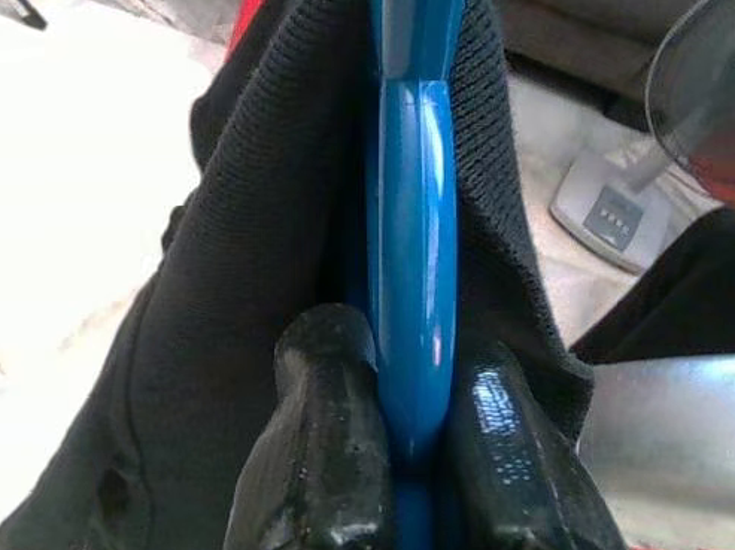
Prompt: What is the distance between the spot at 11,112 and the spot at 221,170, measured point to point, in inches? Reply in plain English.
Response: About 41.0 inches apart.

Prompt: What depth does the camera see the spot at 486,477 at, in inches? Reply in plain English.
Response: Close to 2.4 inches.

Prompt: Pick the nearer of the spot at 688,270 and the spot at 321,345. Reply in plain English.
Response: That's the spot at 321,345.

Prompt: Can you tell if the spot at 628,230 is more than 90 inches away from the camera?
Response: no

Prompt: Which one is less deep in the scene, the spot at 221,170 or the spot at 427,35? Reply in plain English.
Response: That's the spot at 427,35.

